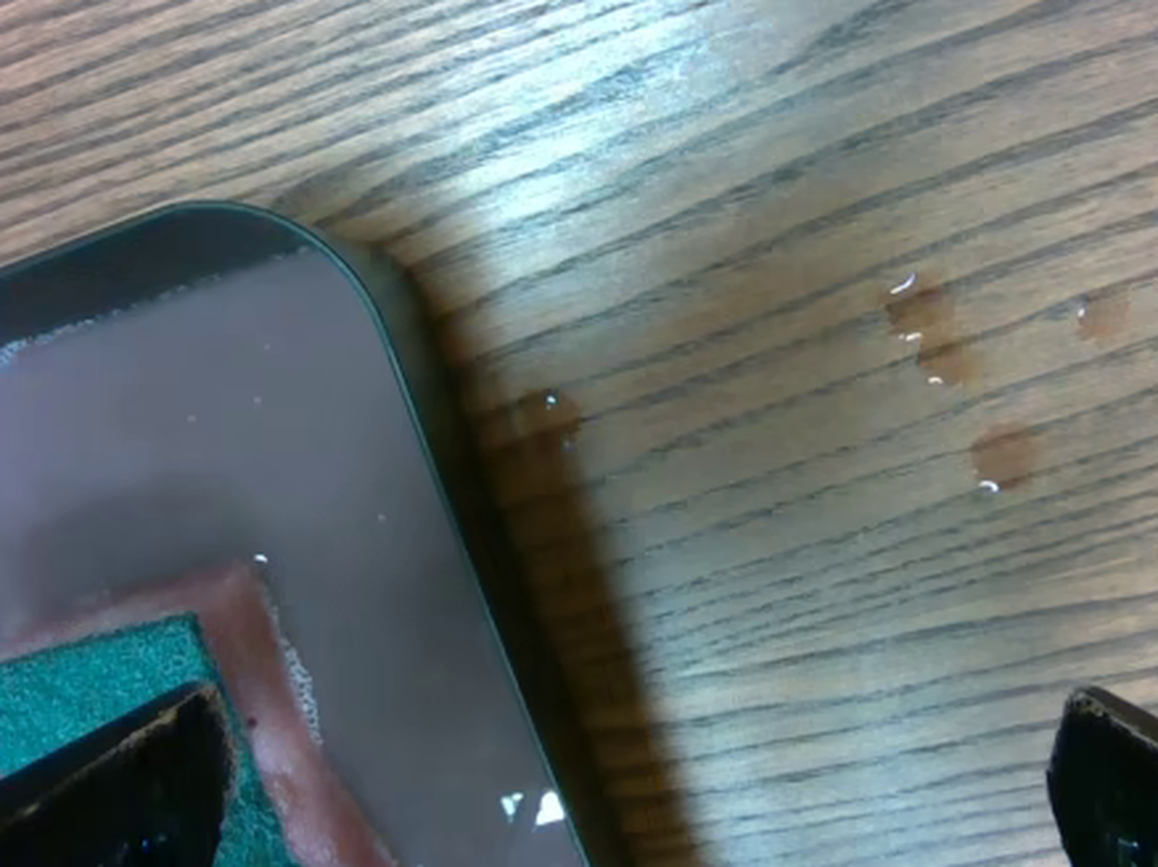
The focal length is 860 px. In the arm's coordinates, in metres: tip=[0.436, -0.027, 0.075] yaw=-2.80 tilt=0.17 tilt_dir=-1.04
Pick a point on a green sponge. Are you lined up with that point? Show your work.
Green sponge: at (25, 707)
Spot straight below the gripper: (652, 488)
Error right in the picture ≈ -0.120 m
Error up in the picture ≈ -0.039 m
Picture right, in the arm's axes = (cos(yaw), sin(yaw)) = (cos(-2.80), sin(-2.80)) = (-0.942, -0.335)
Picture up, in the arm's axes = (-sin(yaw), cos(yaw)) = (0.335, -0.942)
Move = error right × picture right + error up × picture up = -0.120 × (-0.942, -0.335) + (-0.039) × (0.335, -0.942) = (0.100, 0.077) m
Target = tip + move = (0.436, -0.027) + (0.100, 0.077) = (0.536, 0.050) m
Length of the move = √(0.100² + 0.077²) = 0.126 m
Lined up (within 0.02 m)? 0.126 ≥ 0.02, so no
